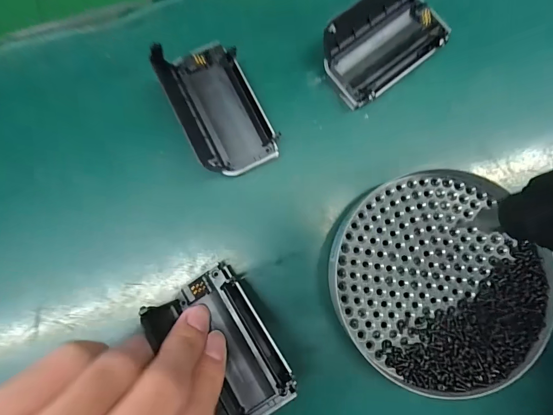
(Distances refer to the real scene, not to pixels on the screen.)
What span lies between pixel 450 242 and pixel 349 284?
0.200ft

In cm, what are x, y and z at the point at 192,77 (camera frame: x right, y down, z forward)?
(-4.8, -7.4, 18.6)

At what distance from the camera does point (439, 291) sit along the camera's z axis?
177 millimetres

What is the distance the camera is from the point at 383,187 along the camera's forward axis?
18.2cm

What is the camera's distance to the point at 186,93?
18.4 centimetres

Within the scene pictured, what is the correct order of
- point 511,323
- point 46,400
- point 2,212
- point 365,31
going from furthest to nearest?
point 2,212
point 365,31
point 511,323
point 46,400

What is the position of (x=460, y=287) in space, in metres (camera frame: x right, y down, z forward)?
(0.100, 0.043, 0.177)

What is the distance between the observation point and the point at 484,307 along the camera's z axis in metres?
0.172

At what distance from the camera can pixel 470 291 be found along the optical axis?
0.176 meters

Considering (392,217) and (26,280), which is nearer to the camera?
(392,217)

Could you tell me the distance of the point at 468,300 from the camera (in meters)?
0.175

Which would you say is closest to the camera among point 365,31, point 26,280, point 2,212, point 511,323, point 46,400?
point 46,400

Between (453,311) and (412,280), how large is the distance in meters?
0.027

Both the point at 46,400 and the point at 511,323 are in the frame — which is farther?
the point at 511,323

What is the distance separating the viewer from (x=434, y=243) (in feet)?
0.588

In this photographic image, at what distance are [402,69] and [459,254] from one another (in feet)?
0.374

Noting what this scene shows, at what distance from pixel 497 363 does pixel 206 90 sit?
0.212 m

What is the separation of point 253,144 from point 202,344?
0.108 m

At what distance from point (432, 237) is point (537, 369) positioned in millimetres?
104

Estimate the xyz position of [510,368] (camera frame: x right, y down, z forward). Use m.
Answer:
(0.119, 0.082, 0.165)

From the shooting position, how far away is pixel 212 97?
0.609 ft

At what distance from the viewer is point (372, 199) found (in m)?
0.180

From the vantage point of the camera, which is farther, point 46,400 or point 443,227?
point 443,227
